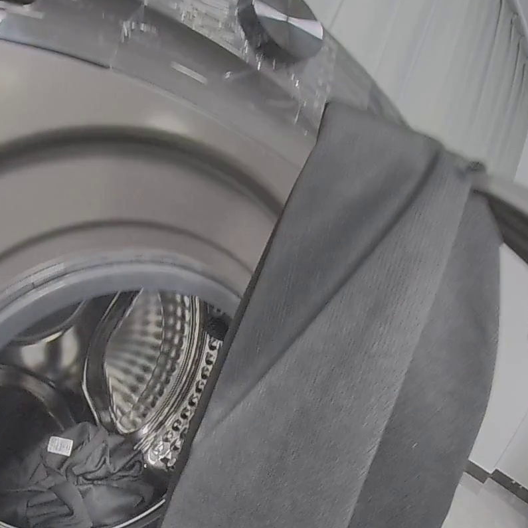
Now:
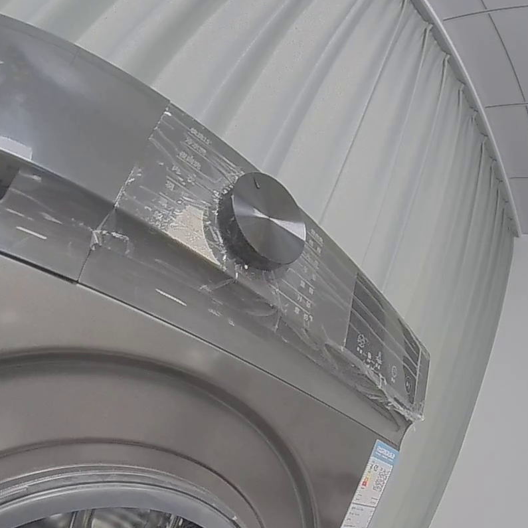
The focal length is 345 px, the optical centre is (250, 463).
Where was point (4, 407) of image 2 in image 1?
[37, 191]
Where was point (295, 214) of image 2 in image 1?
[311, 18]
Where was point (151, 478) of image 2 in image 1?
[181, 261]
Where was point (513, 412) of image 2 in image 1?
[523, 273]
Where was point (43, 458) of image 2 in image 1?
[76, 242]
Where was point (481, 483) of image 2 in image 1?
hidden
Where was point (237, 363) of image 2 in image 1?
[259, 149]
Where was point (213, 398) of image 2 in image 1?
[236, 184]
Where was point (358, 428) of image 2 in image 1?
hidden
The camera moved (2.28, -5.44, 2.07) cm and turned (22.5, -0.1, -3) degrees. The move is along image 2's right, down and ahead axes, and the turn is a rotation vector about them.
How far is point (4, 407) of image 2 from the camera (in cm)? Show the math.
Match in image 1: (37, 191)
Lens distortion: too large to triangulate
Depth by eye ≈ 15.1 cm
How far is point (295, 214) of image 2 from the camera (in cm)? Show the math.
Match in image 1: (311, 18)
Lens distortion: too large to triangulate
Depth by eye ≈ 18.9 cm
